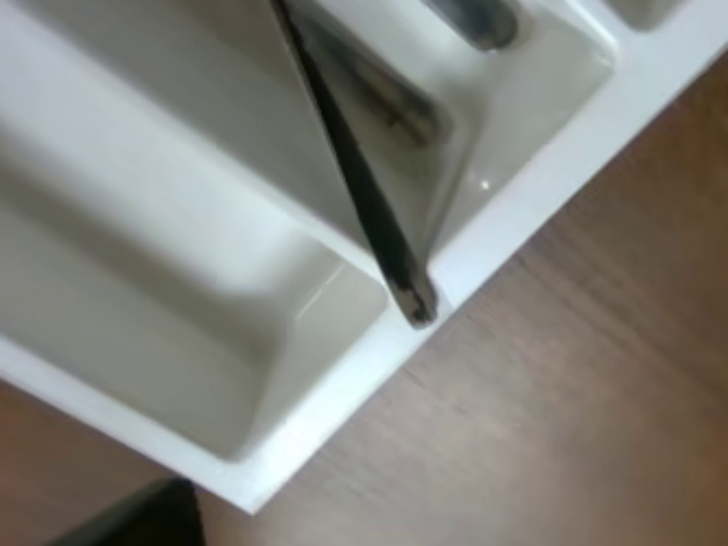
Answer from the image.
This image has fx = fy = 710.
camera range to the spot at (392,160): 9.8 inches.
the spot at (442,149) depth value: 9.9 inches.
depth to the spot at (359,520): 14.0 inches.
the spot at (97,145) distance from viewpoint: 10.6 inches.
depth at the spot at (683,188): 9.9 inches.
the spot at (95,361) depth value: 10.5 inches.
